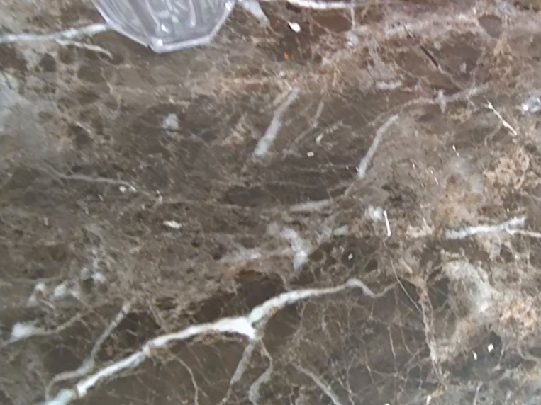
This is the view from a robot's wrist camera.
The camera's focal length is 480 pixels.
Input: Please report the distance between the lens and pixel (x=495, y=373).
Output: 21.9 cm
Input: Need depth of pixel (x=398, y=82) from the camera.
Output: 26.5 cm
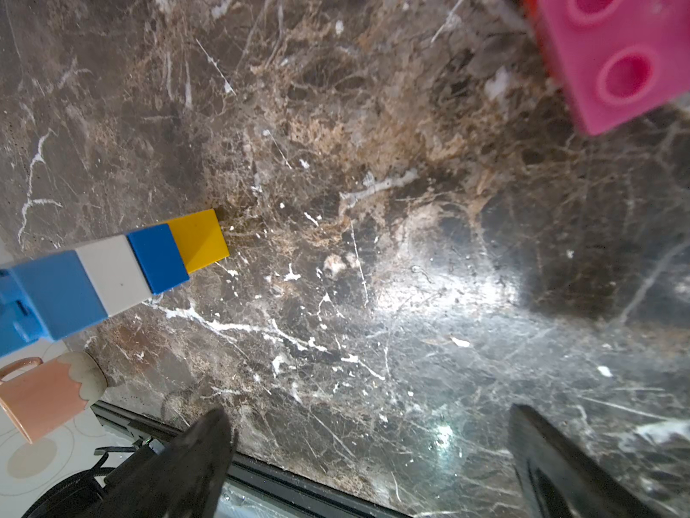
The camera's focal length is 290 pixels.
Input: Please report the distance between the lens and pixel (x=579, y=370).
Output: 11.5 cm
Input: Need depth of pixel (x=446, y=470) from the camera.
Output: 17.7 cm
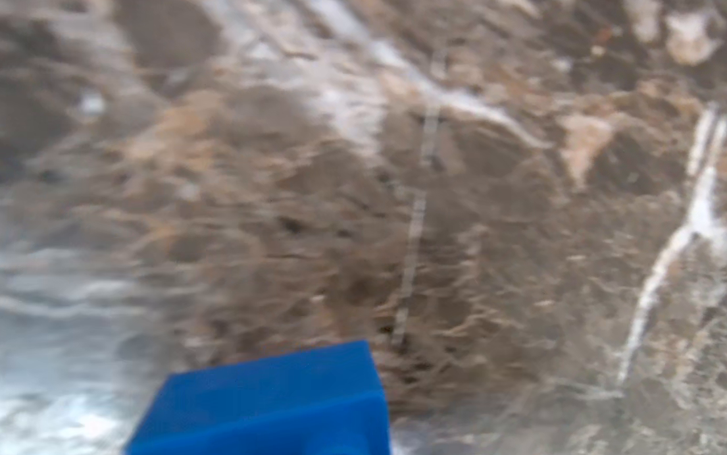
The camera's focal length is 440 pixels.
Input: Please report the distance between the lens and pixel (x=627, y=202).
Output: 10.1 cm
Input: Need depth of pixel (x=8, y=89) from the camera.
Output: 8.5 cm
